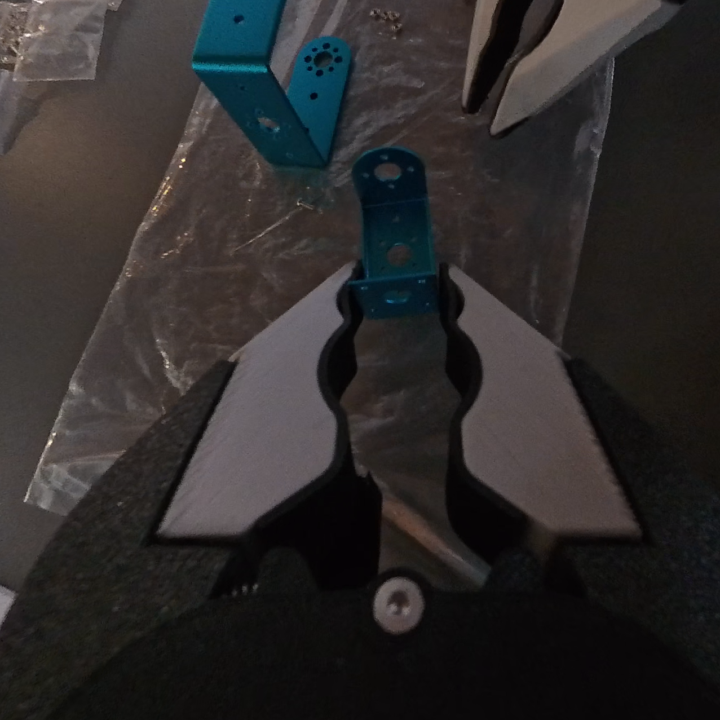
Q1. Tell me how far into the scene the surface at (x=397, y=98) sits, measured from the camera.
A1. It's roughly 178 millimetres from the lens.

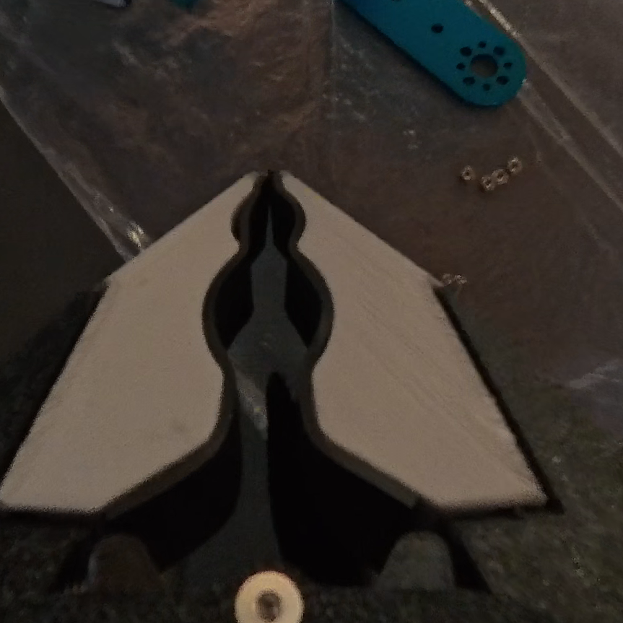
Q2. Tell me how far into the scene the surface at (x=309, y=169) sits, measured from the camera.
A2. It's roughly 170 millimetres from the lens.

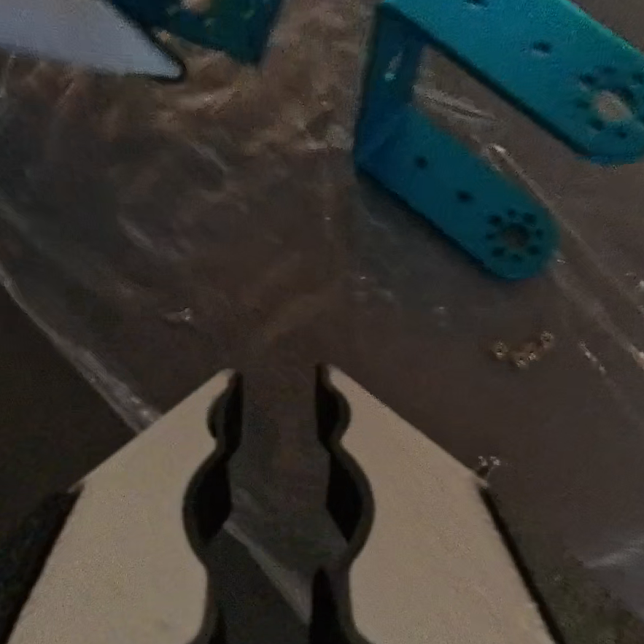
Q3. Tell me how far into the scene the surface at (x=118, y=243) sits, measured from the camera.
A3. It's roughly 179 millimetres from the lens.

